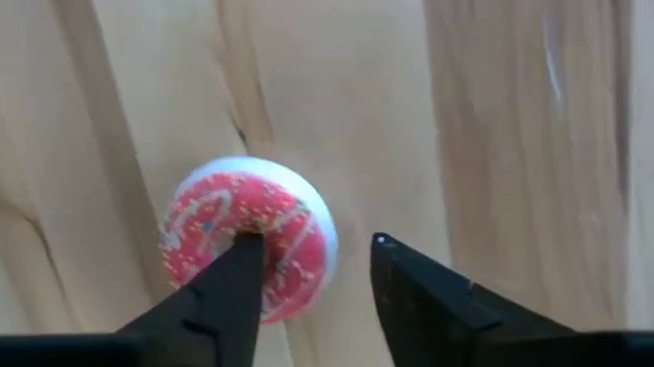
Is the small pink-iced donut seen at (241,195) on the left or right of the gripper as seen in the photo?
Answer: left
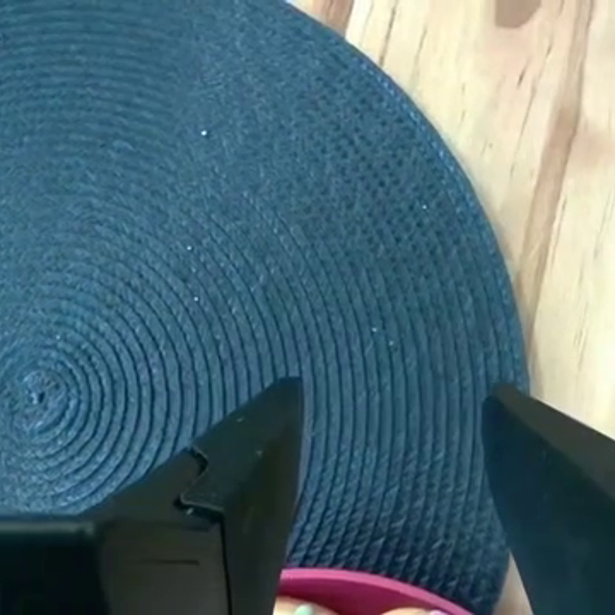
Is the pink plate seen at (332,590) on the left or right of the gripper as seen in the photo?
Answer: left
